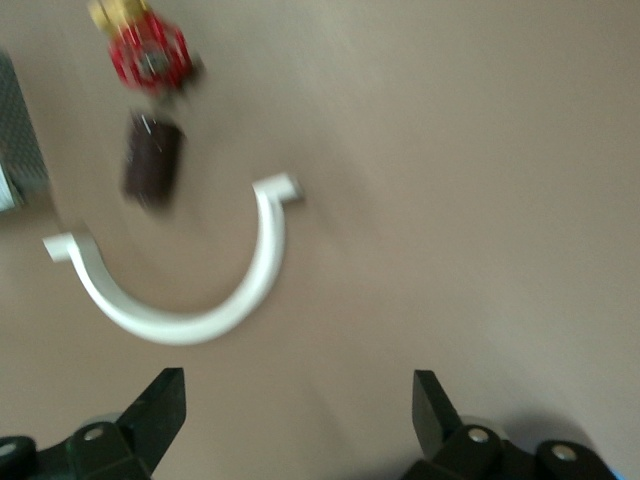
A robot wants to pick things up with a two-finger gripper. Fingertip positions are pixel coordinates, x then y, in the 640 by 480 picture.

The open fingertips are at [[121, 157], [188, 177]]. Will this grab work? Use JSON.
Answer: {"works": true}

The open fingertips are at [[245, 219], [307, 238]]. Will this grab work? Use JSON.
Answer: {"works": false, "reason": "off_balance"}

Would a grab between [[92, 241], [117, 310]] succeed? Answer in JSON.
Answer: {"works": false, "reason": "finger_hits_object"}

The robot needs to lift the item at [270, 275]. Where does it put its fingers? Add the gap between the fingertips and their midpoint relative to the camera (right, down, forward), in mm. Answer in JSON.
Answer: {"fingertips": [[198, 301], [210, 345]], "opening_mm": 35, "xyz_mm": [-91, 61, 297]}

